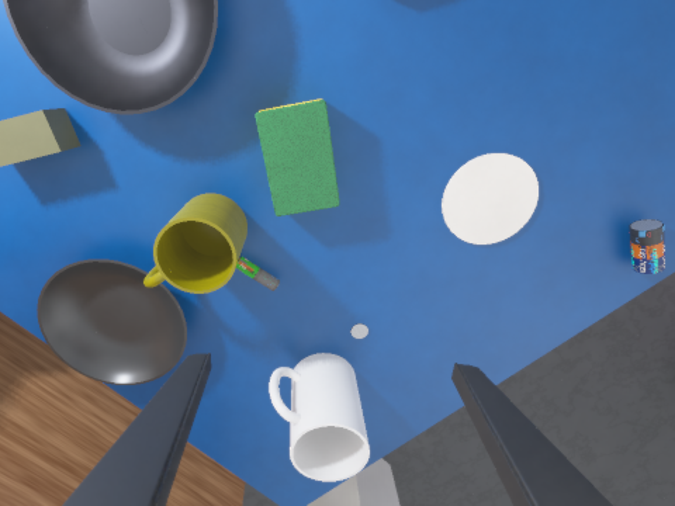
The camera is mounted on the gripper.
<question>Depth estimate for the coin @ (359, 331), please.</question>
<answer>0.465 m.</answer>
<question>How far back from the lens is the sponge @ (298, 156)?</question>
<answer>0.350 m.</answer>
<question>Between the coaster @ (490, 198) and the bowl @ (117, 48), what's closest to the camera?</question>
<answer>The bowl.</answer>
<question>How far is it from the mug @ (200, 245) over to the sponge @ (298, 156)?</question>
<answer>0.145 m.</answer>
